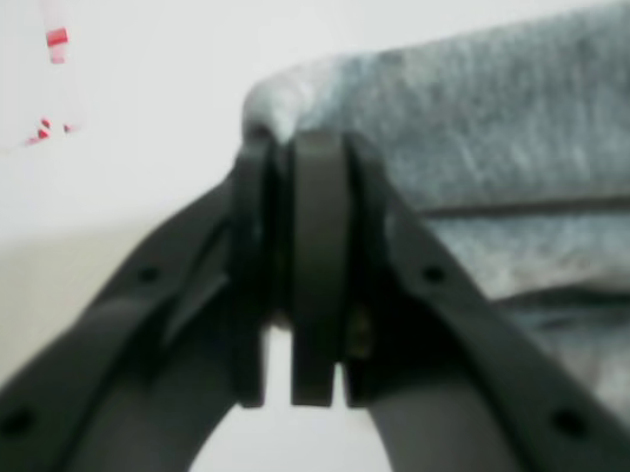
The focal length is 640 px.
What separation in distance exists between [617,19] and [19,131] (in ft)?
0.733

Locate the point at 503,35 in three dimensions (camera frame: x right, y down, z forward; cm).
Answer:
(6.0, -6.4, 20.3)

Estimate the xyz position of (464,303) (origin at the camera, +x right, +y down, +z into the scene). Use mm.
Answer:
(19, 8, 82)

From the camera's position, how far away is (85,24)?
0.253m

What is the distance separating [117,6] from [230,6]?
0.049 meters

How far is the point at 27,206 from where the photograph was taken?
0.251 m

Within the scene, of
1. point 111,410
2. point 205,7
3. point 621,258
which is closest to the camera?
point 111,410

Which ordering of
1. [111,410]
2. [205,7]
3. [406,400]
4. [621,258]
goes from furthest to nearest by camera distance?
[205,7] → [621,258] → [406,400] → [111,410]

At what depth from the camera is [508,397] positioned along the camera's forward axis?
0.217 feet

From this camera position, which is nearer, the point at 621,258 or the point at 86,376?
the point at 86,376

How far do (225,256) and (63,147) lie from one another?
0.185 metres

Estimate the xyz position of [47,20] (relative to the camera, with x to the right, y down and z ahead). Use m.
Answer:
(-0.110, -0.089, 0.257)

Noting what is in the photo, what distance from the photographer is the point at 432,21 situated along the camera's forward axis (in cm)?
21.9

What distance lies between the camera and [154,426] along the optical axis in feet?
0.258

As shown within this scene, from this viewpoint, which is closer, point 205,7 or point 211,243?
point 211,243

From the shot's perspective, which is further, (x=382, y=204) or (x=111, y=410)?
(x=382, y=204)

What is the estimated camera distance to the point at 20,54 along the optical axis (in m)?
0.259

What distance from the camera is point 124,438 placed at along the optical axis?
0.231ft

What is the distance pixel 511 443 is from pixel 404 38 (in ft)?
0.598

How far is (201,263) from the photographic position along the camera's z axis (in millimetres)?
90

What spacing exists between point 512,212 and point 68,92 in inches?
6.92

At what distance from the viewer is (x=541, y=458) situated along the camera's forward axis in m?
0.059
